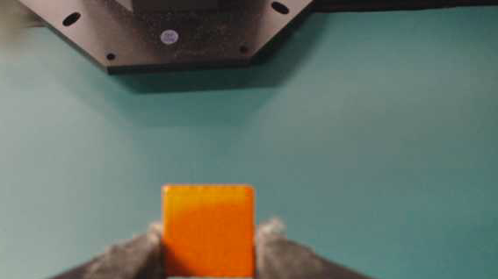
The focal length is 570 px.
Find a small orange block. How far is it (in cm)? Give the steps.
Location: (207, 231)
Edge pixels: (162, 231), (255, 231)
Apparent size = 255 - 162 = 93 px
Actual size ≈ 2.4 cm
Depth = focal length · actual size / apparent size = 570 · 2.4 / 93 = 14.7 cm
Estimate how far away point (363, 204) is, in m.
0.297
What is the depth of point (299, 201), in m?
0.298
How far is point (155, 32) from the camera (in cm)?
30.5
